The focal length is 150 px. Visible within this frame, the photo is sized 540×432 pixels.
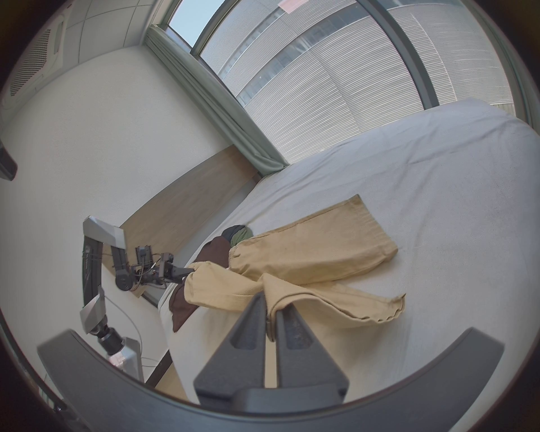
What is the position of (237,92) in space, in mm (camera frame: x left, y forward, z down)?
(298, 1127, -1205)

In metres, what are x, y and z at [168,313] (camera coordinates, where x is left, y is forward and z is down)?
(0.476, 0.525, 0.457)

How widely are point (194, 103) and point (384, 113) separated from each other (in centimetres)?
165.8

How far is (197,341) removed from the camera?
31.1 centimetres

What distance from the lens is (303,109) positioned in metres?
0.998

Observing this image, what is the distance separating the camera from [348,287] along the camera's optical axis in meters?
0.220

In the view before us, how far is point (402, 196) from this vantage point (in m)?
0.275

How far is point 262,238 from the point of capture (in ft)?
1.628

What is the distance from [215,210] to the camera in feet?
3.693

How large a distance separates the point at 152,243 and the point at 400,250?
3.808ft

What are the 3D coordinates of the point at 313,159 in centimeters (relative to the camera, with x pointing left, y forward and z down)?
(-31.1, 94.1, -39.4)

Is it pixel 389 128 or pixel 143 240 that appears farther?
pixel 143 240

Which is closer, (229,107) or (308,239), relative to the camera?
(308,239)

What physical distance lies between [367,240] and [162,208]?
1.126 meters

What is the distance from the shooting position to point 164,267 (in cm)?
38.5

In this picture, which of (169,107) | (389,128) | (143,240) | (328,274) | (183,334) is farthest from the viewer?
(169,107)

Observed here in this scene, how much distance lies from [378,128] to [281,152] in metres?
0.889

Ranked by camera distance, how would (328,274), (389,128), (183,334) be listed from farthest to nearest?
1. (389,128)
2. (183,334)
3. (328,274)

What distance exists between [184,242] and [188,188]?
0.407m

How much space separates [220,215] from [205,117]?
3.318ft

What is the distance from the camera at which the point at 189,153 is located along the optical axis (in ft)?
3.559

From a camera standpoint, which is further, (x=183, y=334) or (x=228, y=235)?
(x=228, y=235)

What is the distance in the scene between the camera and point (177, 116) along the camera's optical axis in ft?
3.348
